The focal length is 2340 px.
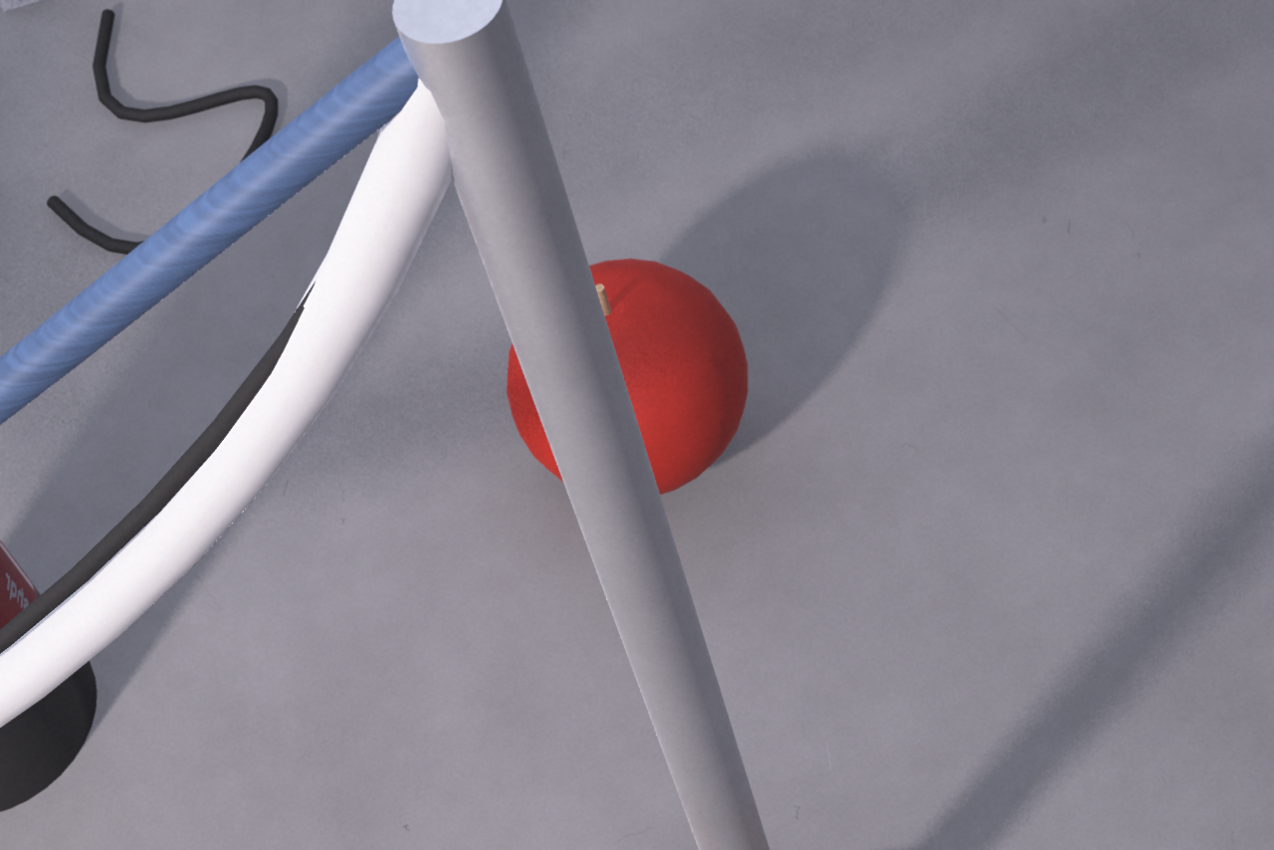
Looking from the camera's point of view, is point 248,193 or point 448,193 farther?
point 448,193

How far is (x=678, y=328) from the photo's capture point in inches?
23.89

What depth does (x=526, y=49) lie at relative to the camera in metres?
0.754

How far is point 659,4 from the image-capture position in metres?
0.755

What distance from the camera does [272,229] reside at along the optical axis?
0.729 m

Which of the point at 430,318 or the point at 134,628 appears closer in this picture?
the point at 134,628

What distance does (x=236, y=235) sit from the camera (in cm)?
30.5

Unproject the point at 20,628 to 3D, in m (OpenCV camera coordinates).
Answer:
(-0.100, 0.033, 0.379)

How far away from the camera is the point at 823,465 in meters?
0.642

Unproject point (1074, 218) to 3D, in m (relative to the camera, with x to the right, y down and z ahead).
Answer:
(0.126, -0.060, 0.675)

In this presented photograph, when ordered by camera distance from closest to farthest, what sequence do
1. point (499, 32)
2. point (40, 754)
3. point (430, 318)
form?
1. point (499, 32)
2. point (40, 754)
3. point (430, 318)

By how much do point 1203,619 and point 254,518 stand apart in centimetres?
26.4

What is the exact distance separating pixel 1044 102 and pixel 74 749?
0.338 metres

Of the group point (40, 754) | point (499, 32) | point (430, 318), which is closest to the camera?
point (499, 32)

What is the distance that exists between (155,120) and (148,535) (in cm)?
42.7

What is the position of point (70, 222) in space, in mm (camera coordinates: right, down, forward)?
(-179, -64, 741)

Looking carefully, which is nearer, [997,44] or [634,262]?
[634,262]

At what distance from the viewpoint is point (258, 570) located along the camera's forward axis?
0.655 meters

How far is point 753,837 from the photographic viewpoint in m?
0.460

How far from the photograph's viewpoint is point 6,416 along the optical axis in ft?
1.086

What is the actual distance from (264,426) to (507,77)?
0.077 metres

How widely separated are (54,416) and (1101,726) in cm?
32.3
